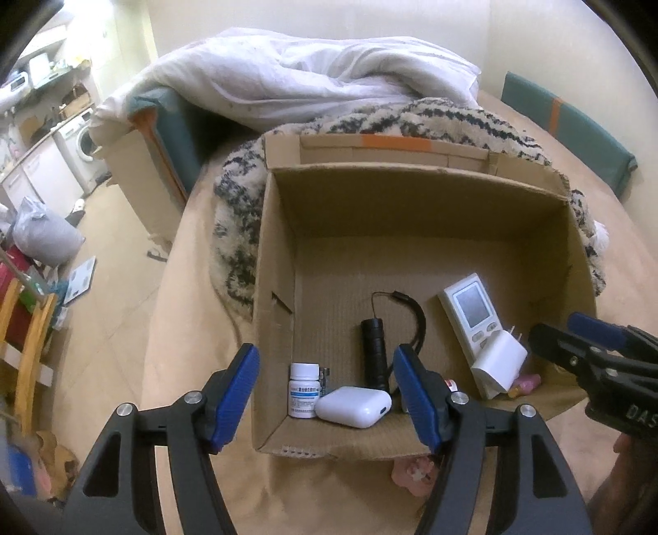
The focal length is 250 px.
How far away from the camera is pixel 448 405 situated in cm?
6.8

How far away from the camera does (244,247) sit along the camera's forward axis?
9.17 inches

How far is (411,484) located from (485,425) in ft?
0.518

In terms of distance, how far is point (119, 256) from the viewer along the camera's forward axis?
3.262 ft

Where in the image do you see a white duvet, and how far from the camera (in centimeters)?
(296, 70), 40.4 centimeters

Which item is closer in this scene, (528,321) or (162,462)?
(162,462)

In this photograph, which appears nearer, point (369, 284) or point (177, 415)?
point (177, 415)

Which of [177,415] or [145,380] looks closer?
[177,415]

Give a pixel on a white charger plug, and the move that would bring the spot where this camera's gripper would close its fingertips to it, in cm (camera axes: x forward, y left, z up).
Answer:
[500,362], offset (3.8, -14.6, -3.5)

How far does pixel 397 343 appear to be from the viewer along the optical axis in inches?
8.92

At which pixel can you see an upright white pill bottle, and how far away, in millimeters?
[303, 389], 194 millimeters

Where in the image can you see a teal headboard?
[576,119]

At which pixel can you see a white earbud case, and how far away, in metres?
(354, 405), 0.167 metres

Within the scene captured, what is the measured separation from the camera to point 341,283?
247 mm

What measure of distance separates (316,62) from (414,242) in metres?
0.640

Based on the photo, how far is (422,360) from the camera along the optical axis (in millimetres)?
220

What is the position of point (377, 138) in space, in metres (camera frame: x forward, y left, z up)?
(0.308, -0.071, 0.196)

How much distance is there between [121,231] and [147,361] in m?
1.378

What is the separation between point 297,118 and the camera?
0.426 metres

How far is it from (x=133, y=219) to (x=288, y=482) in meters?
1.601

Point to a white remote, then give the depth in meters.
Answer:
[471,311], 0.211 meters

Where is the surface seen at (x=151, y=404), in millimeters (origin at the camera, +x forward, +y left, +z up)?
(204, 192, -136)

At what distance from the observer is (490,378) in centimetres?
17.0
